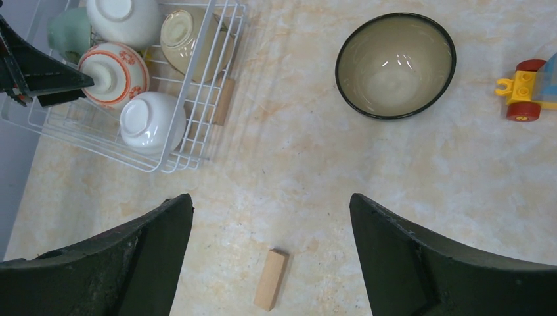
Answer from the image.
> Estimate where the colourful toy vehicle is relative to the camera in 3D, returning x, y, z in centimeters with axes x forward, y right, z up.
(29.0, 25.9, 7.0)
